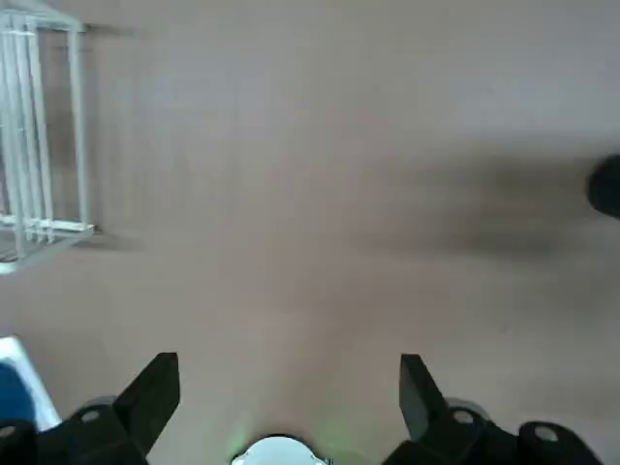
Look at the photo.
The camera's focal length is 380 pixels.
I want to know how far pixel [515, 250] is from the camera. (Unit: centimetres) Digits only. 61.3
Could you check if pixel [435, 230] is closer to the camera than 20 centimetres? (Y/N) N
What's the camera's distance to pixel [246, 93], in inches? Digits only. 21.8
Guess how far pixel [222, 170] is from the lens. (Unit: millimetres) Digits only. 587
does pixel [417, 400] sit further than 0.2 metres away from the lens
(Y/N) N
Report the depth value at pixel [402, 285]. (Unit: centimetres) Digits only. 63.3
